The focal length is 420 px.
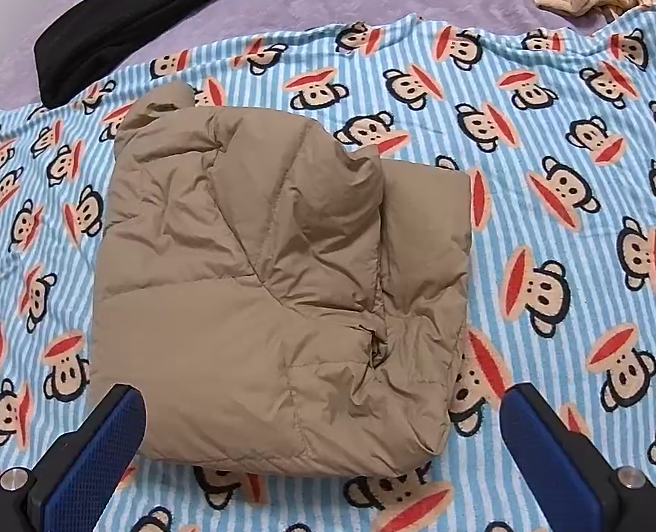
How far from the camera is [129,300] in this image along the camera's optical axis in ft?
0.938

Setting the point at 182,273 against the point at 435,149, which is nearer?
the point at 182,273

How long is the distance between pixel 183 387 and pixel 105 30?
0.662 metres

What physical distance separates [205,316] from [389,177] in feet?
0.576

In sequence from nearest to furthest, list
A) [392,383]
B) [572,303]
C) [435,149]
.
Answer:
[392,383], [572,303], [435,149]

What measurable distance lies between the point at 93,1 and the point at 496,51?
799 mm

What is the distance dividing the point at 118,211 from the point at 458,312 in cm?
28.7

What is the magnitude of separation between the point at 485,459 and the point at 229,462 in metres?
0.202

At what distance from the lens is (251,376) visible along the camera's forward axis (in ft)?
0.811

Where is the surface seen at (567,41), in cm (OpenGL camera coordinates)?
(35.3, 33.0, -48.1)

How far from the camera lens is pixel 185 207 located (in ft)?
1.007

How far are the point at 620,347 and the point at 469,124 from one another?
29.9 cm

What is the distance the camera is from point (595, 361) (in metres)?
0.317

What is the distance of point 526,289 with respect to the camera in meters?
0.359

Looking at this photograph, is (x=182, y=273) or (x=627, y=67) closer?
(x=182, y=273)

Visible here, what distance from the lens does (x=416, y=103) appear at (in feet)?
1.569

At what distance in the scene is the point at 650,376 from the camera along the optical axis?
0.990 ft

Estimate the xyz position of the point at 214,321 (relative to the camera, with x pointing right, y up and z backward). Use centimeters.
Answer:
(-7.4, -3.7, -26.9)

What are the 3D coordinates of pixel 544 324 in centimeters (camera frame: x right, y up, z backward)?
(19.4, -5.2, -34.0)

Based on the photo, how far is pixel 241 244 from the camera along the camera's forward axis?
290 millimetres

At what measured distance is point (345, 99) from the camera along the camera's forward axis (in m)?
0.494

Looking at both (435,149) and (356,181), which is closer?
(356,181)

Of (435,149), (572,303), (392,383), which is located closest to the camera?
(392,383)
